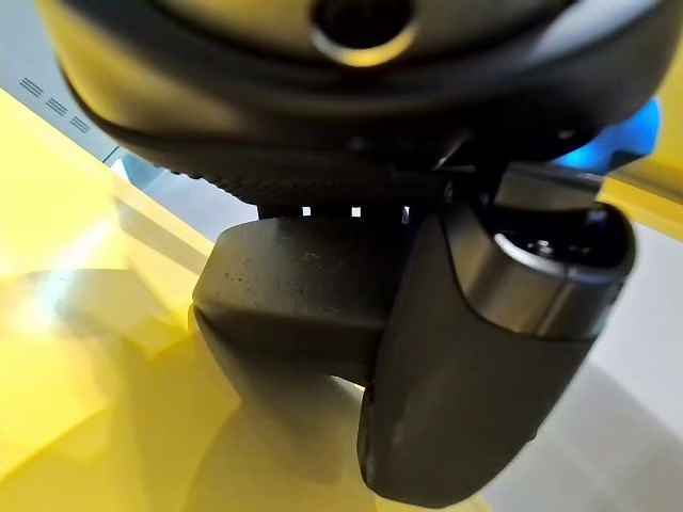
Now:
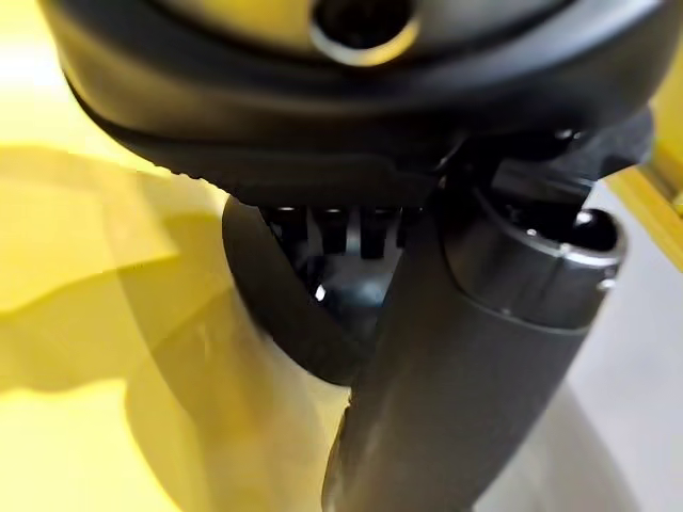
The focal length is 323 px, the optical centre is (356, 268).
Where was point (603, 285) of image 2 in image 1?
on the gripper
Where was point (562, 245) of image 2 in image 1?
on the gripper
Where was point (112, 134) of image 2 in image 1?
on the gripper
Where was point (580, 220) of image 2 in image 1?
on the gripper
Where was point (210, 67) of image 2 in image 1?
on the gripper
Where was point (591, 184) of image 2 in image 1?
on the gripper
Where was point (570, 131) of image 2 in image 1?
on the gripper
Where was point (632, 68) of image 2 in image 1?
on the gripper
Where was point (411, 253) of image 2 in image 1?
on the gripper
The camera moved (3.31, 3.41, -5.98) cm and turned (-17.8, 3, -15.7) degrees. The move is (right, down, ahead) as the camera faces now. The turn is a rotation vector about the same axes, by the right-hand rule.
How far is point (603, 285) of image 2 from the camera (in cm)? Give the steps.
Same point in image 1: it moves with the camera, so can't triangulate
Depth by eye ~ 4.7 cm
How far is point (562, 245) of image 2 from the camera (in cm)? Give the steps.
Same point in image 1: it moves with the camera, so can't triangulate
Depth by eye ~ 4.7 cm
